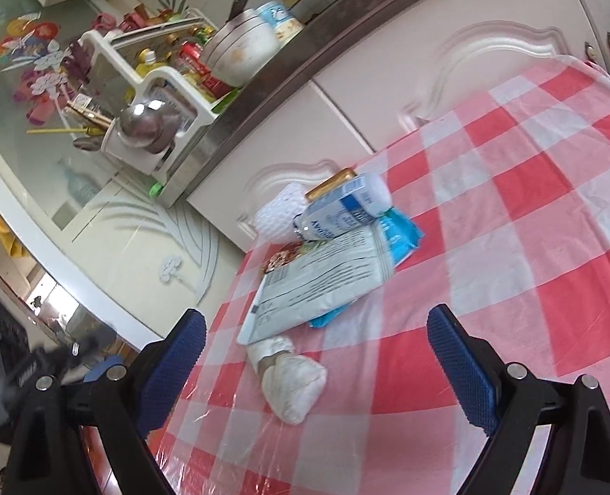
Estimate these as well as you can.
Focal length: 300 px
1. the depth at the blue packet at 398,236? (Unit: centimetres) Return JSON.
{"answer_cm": 22.4}
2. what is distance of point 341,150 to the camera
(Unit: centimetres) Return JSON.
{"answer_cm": 42.8}
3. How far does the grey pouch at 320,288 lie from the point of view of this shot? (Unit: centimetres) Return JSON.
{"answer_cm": 22.2}
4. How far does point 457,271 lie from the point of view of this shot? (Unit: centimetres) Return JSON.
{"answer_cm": 18.0}
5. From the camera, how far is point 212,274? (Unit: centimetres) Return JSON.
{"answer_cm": 70.3}
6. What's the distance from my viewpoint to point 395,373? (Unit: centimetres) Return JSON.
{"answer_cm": 16.6}
